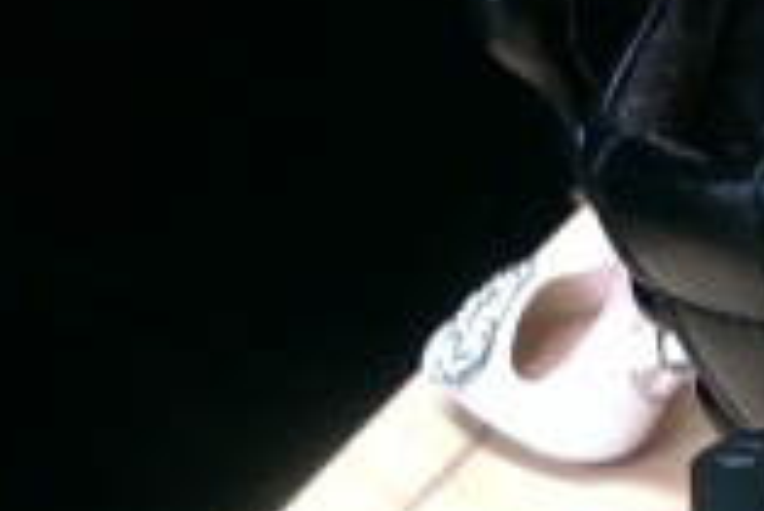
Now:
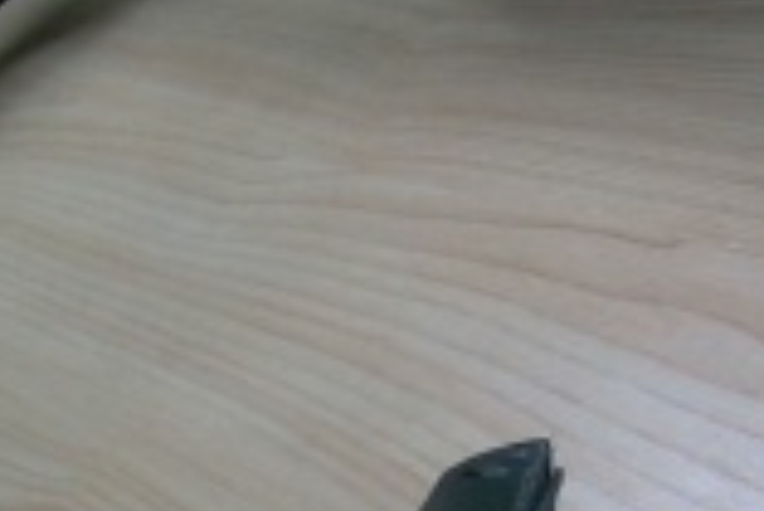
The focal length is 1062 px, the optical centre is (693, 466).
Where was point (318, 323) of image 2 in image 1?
out of view
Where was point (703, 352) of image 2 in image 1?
out of view
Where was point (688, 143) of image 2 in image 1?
out of view
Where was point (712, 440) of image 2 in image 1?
out of view
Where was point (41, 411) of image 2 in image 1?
out of view
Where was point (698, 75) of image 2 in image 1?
out of view
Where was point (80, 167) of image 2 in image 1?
out of view
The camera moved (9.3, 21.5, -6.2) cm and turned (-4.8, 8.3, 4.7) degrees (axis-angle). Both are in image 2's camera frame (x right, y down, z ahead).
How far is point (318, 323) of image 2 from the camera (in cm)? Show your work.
In image 1: out of view, so can't triangulate
Depth by eye ≈ 26.8 cm
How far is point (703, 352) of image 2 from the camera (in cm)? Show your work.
In image 1: out of view, so can't triangulate
Depth by eye ≈ 21.2 cm
